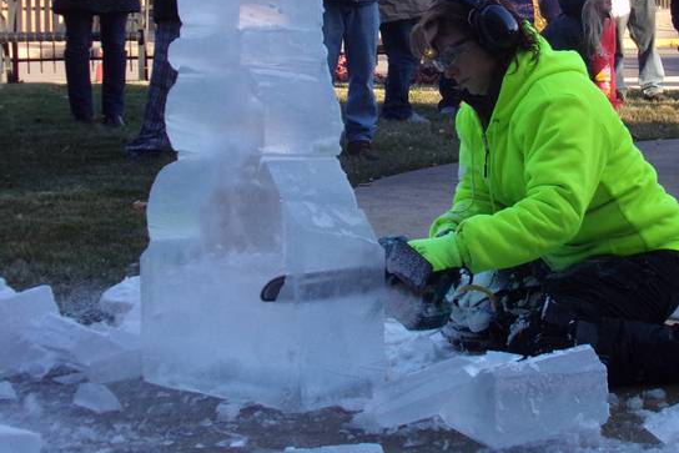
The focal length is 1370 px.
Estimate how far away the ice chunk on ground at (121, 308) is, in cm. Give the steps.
Edge pixels: (134, 276), (134, 334)
Physical size ≈ 19.1 cm
Size in pixels = 334 − 276 = 58 px
Distance from the camera = focal length × physical size / size in pixels = 1370 × 19.1 / 58 = 451.2 cm
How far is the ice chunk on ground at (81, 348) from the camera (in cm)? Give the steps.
Edge pixels: (36, 338), (141, 365)
Physical size ≈ 31.1 cm
Size in pixels = √((141 − 36)² + (365 − 338)²) = 108 px
Distance from the camera = focal length × physical size / size in pixels = 1370 × 31.1 / 108 = 394.5 cm
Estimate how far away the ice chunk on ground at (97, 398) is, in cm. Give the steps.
Edge pixels: (75, 391), (121, 407)
Physical size ≈ 12.9 cm
Size in pixels = √((121 − 75)² + (407 − 391)²) = 49 px
Distance from the camera = focal length × physical size / size in pixels = 1370 × 12.9 / 49 = 360.7 cm
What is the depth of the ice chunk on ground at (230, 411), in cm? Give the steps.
Edge pixels: (215, 407), (245, 407)
Physical size ≈ 7.9 cm
Size in pixels = 245 − 215 = 30 px
Distance from the camera = focal length × physical size / size in pixels = 1370 × 7.9 / 30 = 360.8 cm
